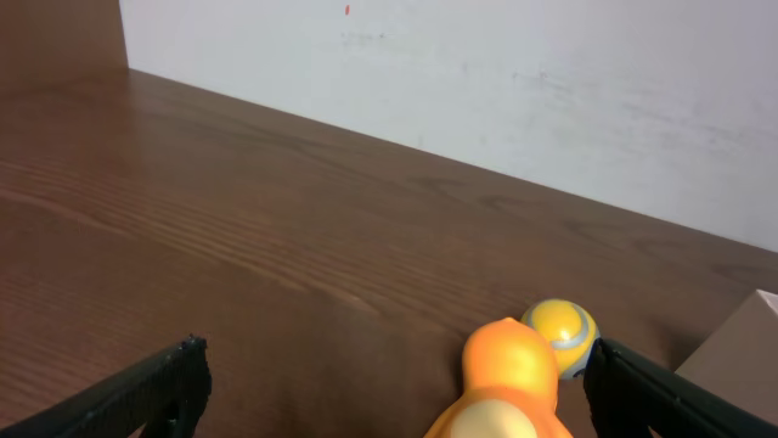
**Suppose a robot must pull the ball at pixel column 557, row 318, not push it, so it ends up further off-centre in the image. Which side of the ball at pixel column 557, row 318 should the gripper hold, left or right?
A. right
B. left**
A

**From the camera's view, which side of the gripper is the ball at pixel column 557, row 318 not on, right or left?
A. right
B. left**
B

**Fill the blank with right or left so the sentence is correct for the camera view: 'The gripper is not to the ___ of the orange toy at pixel column 503, row 408.'
A. right
B. left**
A

